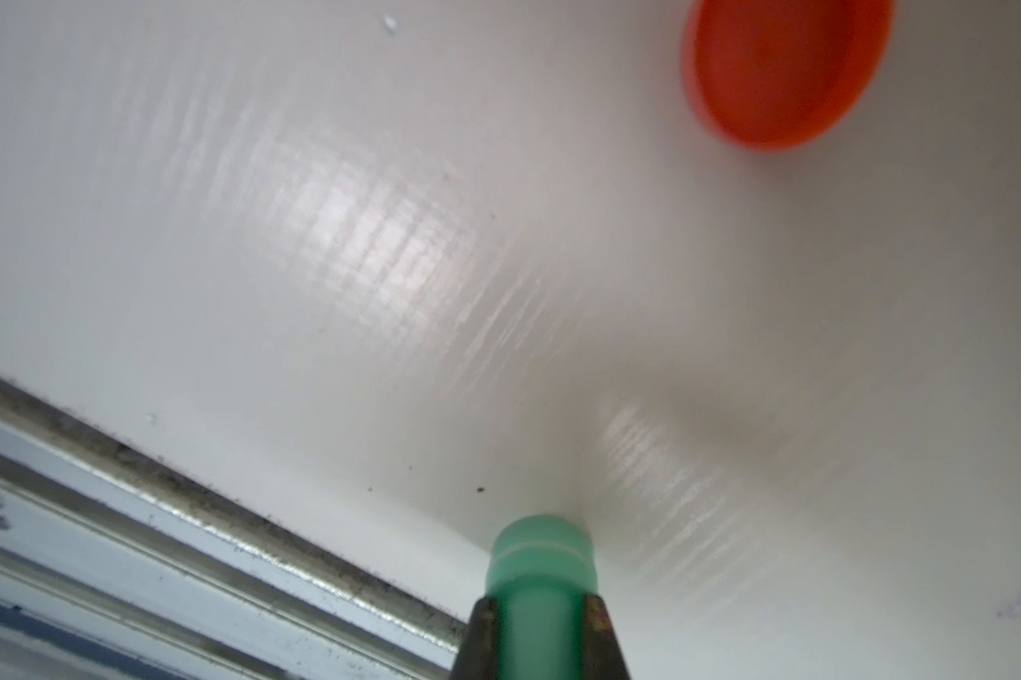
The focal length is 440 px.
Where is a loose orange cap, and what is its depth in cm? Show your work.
Location: (783, 72)
Opposite edges: (682, 74), (874, 74)
Apparent span = 874 − 682 = 192 px
True span ≈ 2.8 cm
Distance from the camera = focal length × true span ÷ apparent span = 440 × 2.8 ÷ 192 = 6.4 cm
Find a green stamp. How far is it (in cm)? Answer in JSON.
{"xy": [538, 558], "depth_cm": 9.2}
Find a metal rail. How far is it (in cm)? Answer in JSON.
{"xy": [173, 536], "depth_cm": 10.5}
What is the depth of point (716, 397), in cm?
8.9
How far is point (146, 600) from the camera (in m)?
0.11
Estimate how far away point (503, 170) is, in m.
0.07
